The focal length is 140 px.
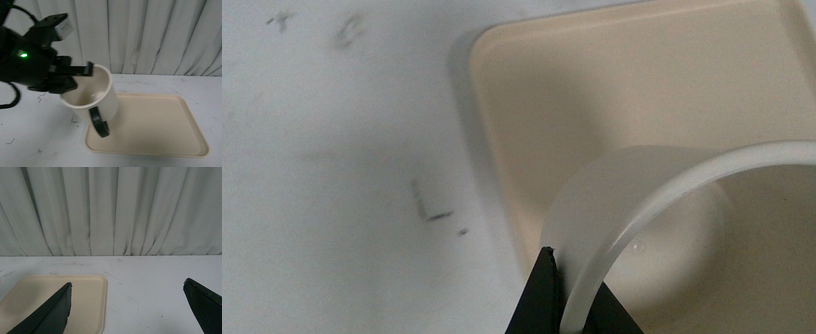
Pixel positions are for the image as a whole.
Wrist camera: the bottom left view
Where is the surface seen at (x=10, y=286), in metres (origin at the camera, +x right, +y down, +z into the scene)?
(-0.347, 0.118, 0.472)

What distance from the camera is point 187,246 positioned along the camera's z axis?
1.914ft

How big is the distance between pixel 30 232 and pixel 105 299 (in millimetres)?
399

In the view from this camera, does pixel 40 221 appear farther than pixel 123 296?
Yes

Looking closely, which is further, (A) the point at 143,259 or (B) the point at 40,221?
(A) the point at 143,259

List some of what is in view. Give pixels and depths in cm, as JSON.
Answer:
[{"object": "plate", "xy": [87, 306], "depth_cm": 39.4}]

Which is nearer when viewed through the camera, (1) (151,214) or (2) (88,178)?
(2) (88,178)

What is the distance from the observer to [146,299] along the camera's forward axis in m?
0.41

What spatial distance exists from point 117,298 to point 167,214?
13.17 inches

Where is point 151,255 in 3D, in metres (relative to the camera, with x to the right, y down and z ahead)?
(0.182, 0.016, 0.621)

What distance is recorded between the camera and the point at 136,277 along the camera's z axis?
1.636 ft

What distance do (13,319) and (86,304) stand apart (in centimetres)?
19.3

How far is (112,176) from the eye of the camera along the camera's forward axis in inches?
16.76

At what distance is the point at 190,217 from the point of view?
1.663ft

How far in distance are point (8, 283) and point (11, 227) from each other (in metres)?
0.21

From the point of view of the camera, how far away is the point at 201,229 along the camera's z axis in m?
0.53

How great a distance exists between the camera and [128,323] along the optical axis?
348 mm

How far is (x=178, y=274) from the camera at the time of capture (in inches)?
20.00
